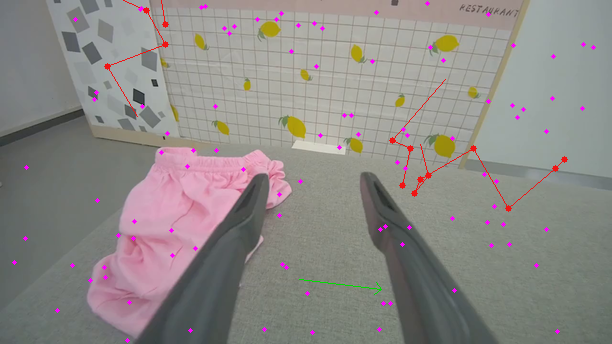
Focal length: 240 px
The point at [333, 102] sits 899 millimetres from the camera.
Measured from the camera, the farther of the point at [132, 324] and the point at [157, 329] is the point at [132, 324].
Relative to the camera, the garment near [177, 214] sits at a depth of 220 millimetres.
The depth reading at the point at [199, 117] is 1053 millimetres.
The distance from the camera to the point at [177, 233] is 201 millimetres.
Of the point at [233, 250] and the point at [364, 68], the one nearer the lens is the point at [233, 250].
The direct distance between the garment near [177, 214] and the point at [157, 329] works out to 194 millimetres.
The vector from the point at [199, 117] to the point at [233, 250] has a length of 1106 millimetres.
